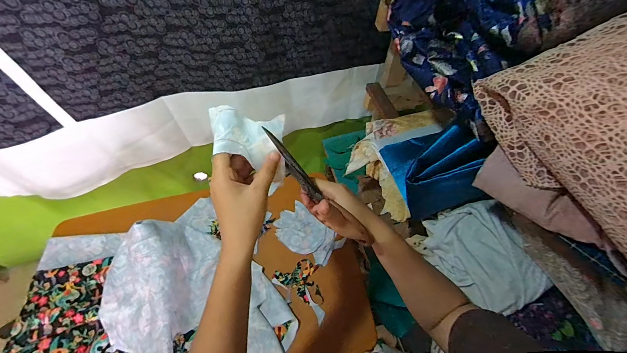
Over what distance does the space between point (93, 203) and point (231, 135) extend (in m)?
1.096

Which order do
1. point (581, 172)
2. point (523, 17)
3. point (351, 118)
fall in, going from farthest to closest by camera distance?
1. point (351, 118)
2. point (523, 17)
3. point (581, 172)

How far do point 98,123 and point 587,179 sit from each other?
0.987 metres

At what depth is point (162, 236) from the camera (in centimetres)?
60.7

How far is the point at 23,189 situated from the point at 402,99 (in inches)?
45.62

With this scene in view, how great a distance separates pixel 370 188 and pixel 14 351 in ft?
2.914

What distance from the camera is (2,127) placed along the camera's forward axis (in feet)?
2.031

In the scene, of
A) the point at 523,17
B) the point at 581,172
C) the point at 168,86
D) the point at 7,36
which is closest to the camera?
the point at 581,172

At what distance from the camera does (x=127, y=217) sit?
2.347 feet

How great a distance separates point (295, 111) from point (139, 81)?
17.36 inches

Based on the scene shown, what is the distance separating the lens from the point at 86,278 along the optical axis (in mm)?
605

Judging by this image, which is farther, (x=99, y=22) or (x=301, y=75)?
(x=301, y=75)

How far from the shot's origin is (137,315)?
55.4cm

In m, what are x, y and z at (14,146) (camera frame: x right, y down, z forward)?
(-0.760, -0.076, 0.680)

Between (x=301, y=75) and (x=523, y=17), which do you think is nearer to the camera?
(x=523, y=17)

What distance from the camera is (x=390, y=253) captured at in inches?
13.83

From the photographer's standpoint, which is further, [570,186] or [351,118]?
[351,118]

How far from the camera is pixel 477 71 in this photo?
1.263 ft

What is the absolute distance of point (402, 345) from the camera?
0.632 metres

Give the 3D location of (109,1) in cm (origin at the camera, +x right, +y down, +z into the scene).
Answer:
(-41.7, -35.8, 54.7)

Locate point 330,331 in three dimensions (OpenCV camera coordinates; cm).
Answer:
(3.8, 33.7, 58.0)

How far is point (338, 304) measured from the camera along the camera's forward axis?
0.608 metres

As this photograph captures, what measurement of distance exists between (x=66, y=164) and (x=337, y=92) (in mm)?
834
